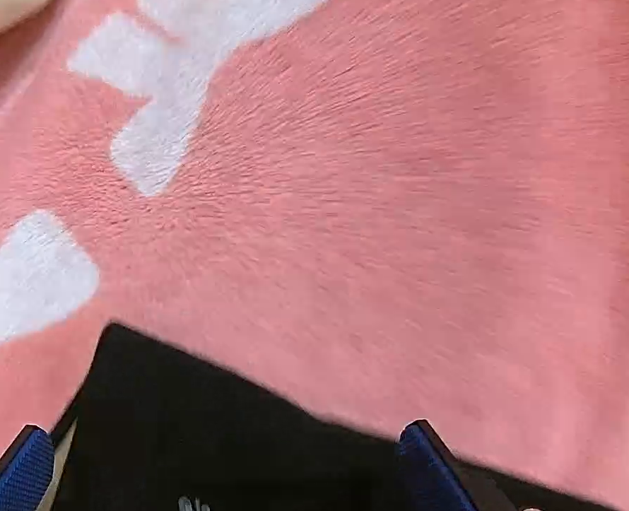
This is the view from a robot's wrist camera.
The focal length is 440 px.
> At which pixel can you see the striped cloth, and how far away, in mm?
I can't see the striped cloth here.
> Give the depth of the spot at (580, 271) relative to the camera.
143 millimeters
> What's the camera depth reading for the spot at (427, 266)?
141 millimeters
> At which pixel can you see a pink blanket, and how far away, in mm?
(473, 152), 142 millimeters
